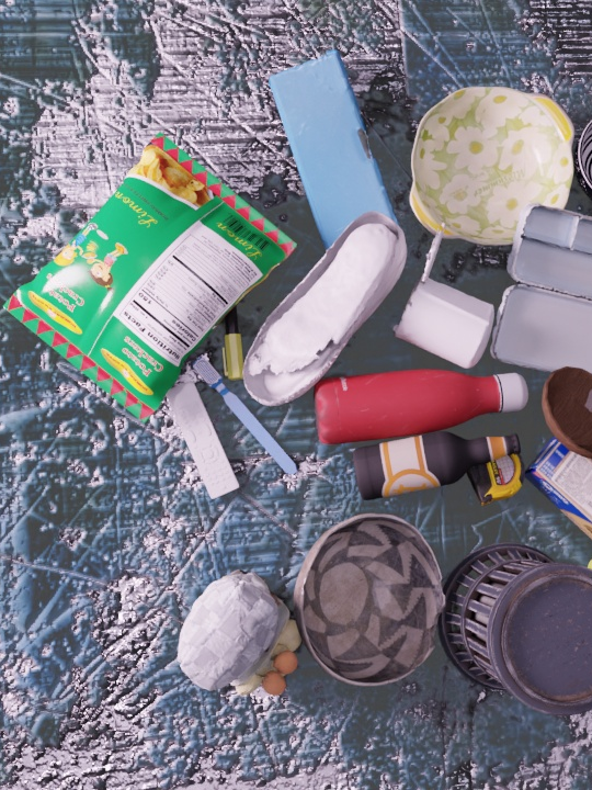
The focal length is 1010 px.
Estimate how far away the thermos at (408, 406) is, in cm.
112.2
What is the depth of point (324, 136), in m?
1.135
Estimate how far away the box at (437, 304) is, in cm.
111.3
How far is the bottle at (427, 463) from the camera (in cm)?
110.8
